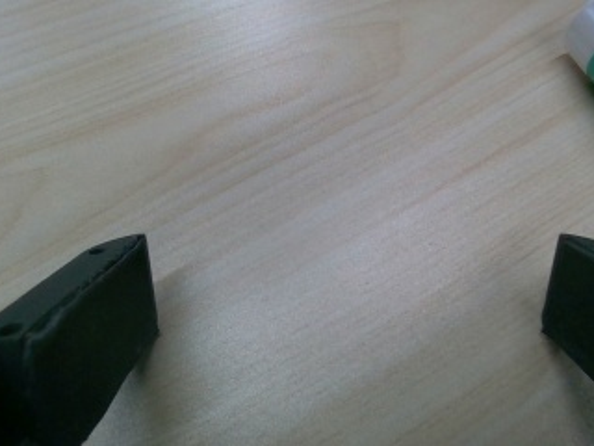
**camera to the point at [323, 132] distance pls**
4.9 inches.

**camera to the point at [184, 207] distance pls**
4.5 inches.

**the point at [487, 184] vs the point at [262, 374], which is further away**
The point at [487, 184].

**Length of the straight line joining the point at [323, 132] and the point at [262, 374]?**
2.8 inches.

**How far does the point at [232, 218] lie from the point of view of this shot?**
4.4 inches.

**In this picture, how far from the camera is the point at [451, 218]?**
4.3 inches.

